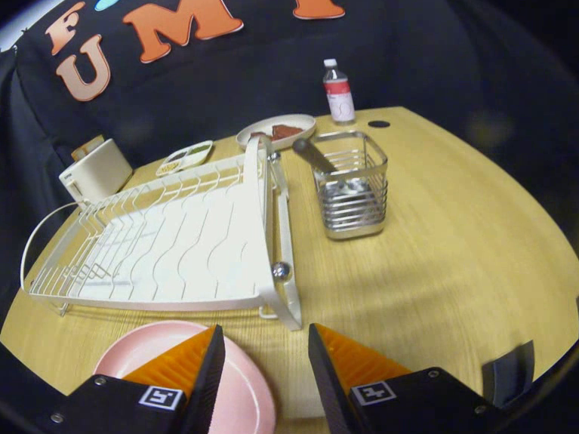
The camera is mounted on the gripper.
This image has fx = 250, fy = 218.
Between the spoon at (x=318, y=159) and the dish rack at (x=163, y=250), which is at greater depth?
the dish rack
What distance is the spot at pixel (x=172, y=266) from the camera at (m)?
0.293 m
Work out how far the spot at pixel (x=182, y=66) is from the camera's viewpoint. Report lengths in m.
0.563 m
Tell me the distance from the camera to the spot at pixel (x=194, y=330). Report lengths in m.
0.190 m
